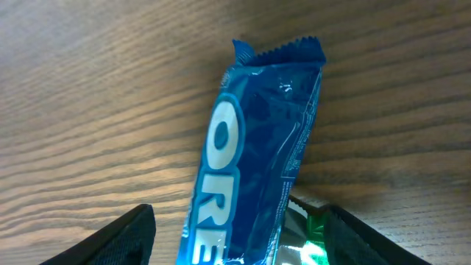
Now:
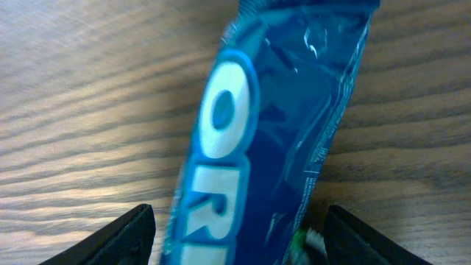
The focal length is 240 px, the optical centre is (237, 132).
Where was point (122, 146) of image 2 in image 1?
[150, 159]
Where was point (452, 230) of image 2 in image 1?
[405, 221]
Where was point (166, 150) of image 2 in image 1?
[184, 162]
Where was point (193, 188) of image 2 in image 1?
[202, 190]
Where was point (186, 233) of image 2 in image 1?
[198, 222]
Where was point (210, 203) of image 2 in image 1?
[214, 200]
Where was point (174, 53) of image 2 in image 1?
[188, 86]
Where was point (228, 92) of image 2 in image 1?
[224, 122]
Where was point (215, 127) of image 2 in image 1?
[216, 147]
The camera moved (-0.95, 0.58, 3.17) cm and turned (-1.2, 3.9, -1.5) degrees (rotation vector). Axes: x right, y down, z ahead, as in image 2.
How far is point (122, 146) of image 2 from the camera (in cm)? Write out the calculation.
In image 1: (150, 159)
Lens distortion: small
Corrected for the turn = (150, 159) rotated by (1.2, -3.9, 1.5) degrees = (131, 152)
Parallax in x = 131 - 122 = 9 px, too small to triangulate
Estimated depth ≈ 12.4 cm
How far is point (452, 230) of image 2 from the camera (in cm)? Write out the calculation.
In image 1: (405, 221)
Lens distortion: small
Corrected for the turn = (405, 221) rotated by (1.2, -3.9, 1.5) degrees = (378, 216)
Parallax in x = 378 - 452 = -74 px
Pixels from centre = 378 - 237 = 141 px
Depth = (focal length · move right - pixels from centre · move ahead) / parallax = (240 · (-0.95) - 141 · 3.17) / (-74) = (-228 - 446.97) / (-74) = -674.97 / (-74) = 9.1 cm
